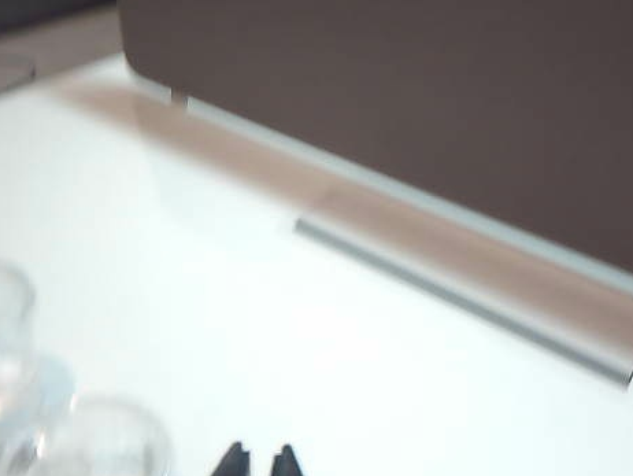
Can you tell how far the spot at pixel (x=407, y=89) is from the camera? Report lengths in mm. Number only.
688

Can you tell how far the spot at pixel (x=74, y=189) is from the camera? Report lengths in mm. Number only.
747

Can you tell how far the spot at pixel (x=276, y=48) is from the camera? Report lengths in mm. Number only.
767

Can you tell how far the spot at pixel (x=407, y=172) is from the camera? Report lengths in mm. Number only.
752

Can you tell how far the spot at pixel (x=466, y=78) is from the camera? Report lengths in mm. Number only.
640

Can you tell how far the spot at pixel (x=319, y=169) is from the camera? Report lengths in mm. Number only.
822

